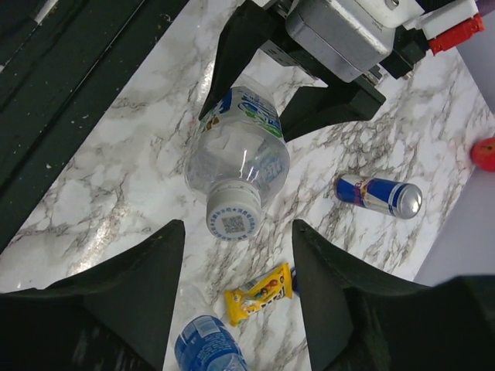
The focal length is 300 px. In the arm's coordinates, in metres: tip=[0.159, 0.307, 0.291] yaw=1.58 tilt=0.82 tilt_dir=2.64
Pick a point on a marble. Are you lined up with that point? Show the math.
Marble: at (121, 188)
Where the gripper would land, going straight down: (228, 221)
Error right in the image: about -0.031 m
Error up in the image: about -0.024 m (measured in the arm's xy plane; from this camera angle, the point appears above the landing spot)
Image right, in the arm's axes = (cos(yaw), sin(yaw)) = (cos(1.58), sin(1.58)) = (-0.009, 1.000)
Image up, in the arm's axes = (-sin(yaw), cos(yaw)) = (-1.000, -0.009)
Move = error right * image right + error up * image up = -0.031 * (-0.009, 1.000) + (-0.024) * (-1.000, -0.009) = (0.024, -0.031) m
New position = tip + move = (0.159, 0.307) + (0.024, -0.031) = (0.183, 0.276) m
Length of the move = sqrt(0.024^2 + (-0.031)^2) = 0.039 m
Lined up (within 0.02 m)? 0.039 >= 0.02, so no
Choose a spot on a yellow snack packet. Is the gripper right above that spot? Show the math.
Yellow snack packet: at (272, 286)
Where the gripper would land, going straight down: (228, 221)
Error right in the image: about 0.174 m
Error up in the image: about -0.196 m
Image right, in the arm's axes = (cos(yaw), sin(yaw)) = (cos(1.58), sin(1.58)) = (-0.009, 1.000)
Image up, in the arm's axes = (-sin(yaw), cos(yaw)) = (-1.000, -0.009)
Move = error right * image right + error up * image up = 0.174 * (-0.009, 1.000) + (-0.196) * (-1.000, -0.009) = (0.194, 0.176) m
New position = tip + move = (0.159, 0.307) + (0.194, 0.176) = (0.353, 0.483) m
Length of the move = sqrt(0.194^2 + 0.176^2) = 0.262 m
Lined up (within 0.02 m)? 0.262 >= 0.02, so no
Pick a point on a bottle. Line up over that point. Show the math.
Bottle: at (205, 347)
Where the gripper would land, going straight down: (228, 221)
Error right in the image: about 0.023 m (measured in the arm's xy plane; from this camera angle, the point appears left of the landing spot)
Error up in the image: about -0.170 m
Image right, in the arm's axes = (cos(yaw), sin(yaw)) = (cos(1.58), sin(1.58)) = (-0.009, 1.000)
Image up, in the arm's axes = (-sin(yaw), cos(yaw)) = (-1.000, -0.009)
Move = error right * image right + error up * image up = 0.023 * (-0.009, 1.000) + (-0.170) * (-1.000, -0.009) = (0.170, 0.025) m
New position = tip + move = (0.159, 0.307) + (0.170, 0.025) = (0.329, 0.332) m
Length of the move = sqrt(0.170^2 + 0.025^2) = 0.172 m
Lined up before moving (within 0.02 m)? 0.172 >= 0.02, so no
